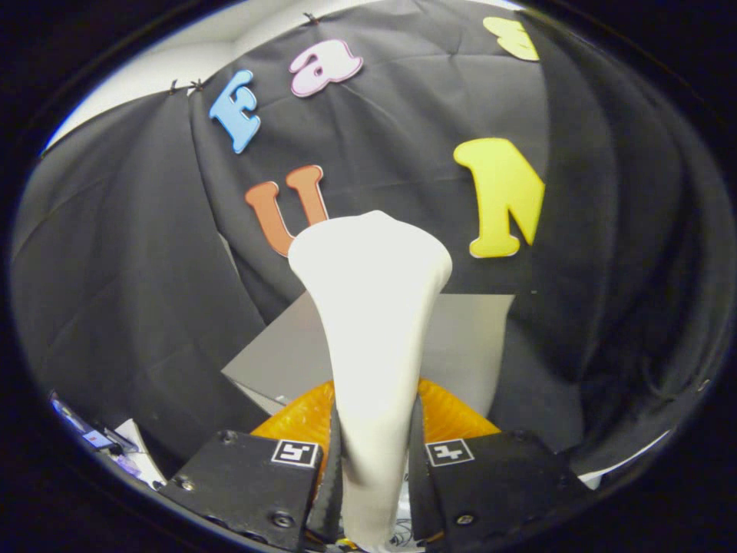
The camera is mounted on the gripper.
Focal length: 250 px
the garment steamer at (372,322) camera range (cm) ... 11.6
point (225,230) range from camera (cm) ... 71.7
the grey panel at (472,338) vs point (450,219) nearer ... grey panel at (472,338)
camera depth of point (454,441) (cm) ... 6.4
point (206,254) depth from viewpoint (cm) ... 68.0
camera range to point (500,135) (cm) ... 38.9
farther from camera (point (207,173) vs point (325,399)) ... point (207,173)
